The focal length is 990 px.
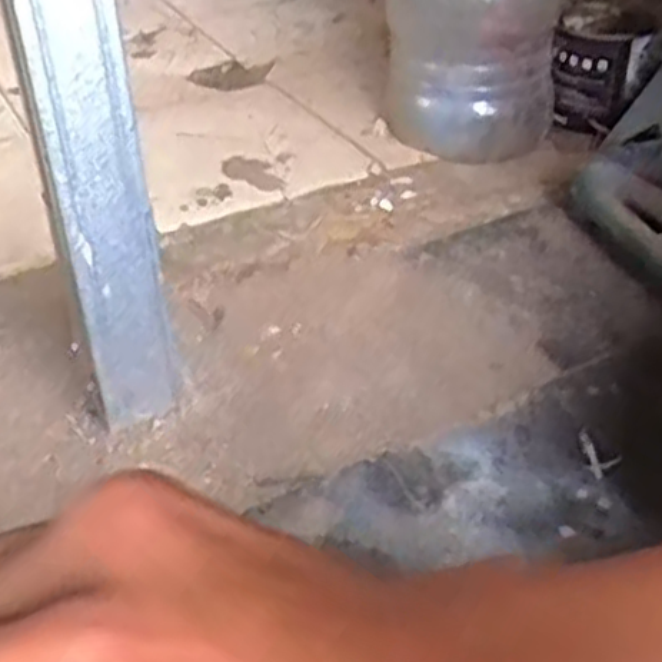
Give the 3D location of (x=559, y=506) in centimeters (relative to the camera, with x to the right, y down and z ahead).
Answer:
(19.7, 15.1, 84.1)

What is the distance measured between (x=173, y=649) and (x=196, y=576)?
0.013 meters

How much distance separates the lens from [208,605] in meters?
0.160

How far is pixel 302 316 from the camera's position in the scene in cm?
110.1

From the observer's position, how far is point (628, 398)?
97.8 centimetres

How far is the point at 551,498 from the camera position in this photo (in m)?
0.847

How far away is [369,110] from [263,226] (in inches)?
13.08

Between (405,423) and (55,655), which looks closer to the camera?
(55,655)

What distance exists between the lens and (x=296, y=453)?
915mm

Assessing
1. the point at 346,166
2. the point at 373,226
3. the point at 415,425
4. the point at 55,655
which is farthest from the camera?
the point at 346,166

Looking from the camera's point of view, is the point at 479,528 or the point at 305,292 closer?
the point at 479,528

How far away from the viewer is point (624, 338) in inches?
40.30

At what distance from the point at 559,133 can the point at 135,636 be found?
1.274 metres

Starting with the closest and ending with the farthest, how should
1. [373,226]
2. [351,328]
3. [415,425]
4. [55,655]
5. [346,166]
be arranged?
[55,655], [415,425], [351,328], [373,226], [346,166]

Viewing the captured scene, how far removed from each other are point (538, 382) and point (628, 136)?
1.306ft

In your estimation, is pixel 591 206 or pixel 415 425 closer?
pixel 415 425

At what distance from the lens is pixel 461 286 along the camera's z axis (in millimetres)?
1128

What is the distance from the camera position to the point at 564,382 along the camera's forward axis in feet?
3.294

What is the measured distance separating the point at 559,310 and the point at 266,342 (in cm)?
32.2

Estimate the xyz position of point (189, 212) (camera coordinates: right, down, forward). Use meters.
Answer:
(-0.185, -0.155, 1.303)

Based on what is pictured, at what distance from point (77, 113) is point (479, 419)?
0.469 metres

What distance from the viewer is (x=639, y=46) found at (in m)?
1.273

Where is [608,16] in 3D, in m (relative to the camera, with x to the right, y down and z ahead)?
(0.385, -0.436, 1.368)
